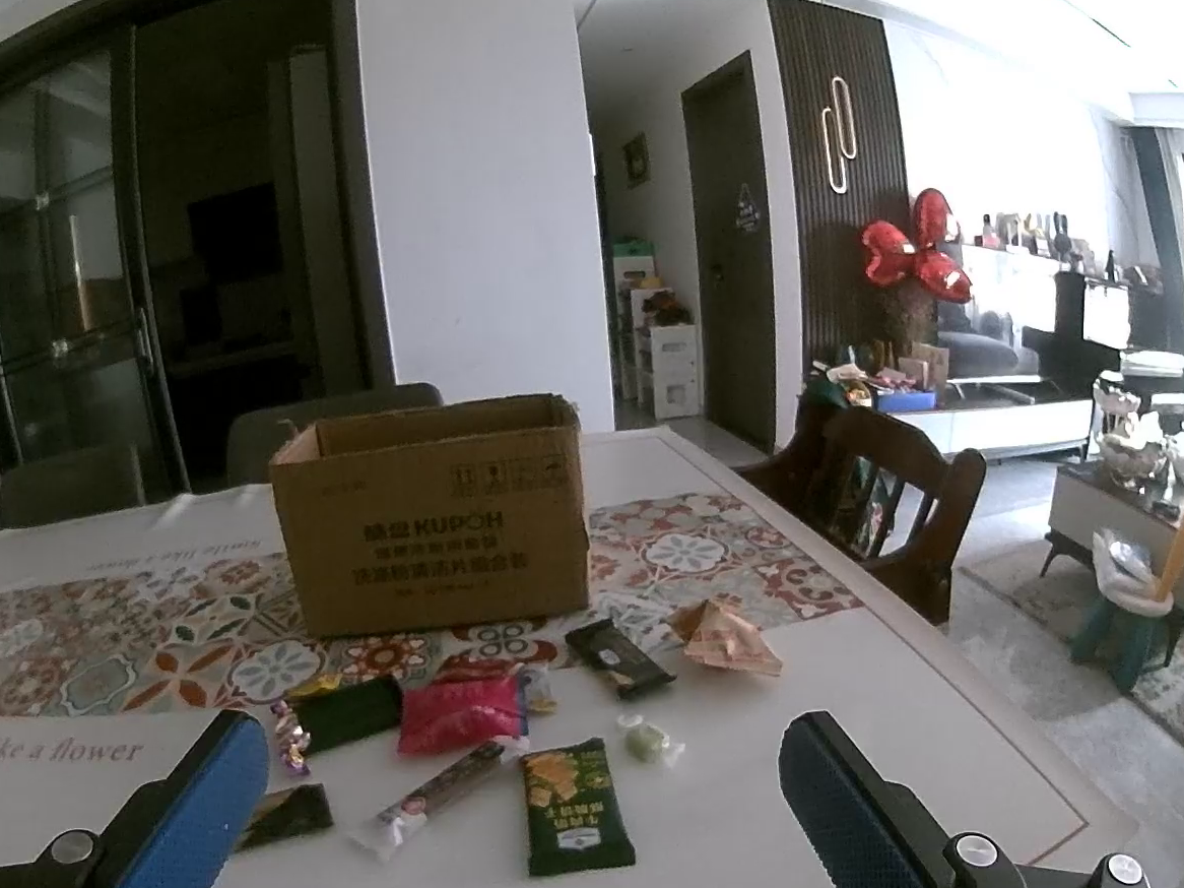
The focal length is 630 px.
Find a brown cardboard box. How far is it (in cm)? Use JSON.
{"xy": [450, 513], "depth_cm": 45.0}
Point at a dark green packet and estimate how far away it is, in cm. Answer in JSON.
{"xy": [574, 821], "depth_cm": 29.0}
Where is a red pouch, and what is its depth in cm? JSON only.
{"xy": [450, 715], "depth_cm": 36.1}
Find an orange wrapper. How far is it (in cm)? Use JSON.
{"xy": [715, 633], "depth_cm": 38.6}
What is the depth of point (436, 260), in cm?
154.5
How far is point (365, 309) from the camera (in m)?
1.565
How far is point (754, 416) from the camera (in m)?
3.206
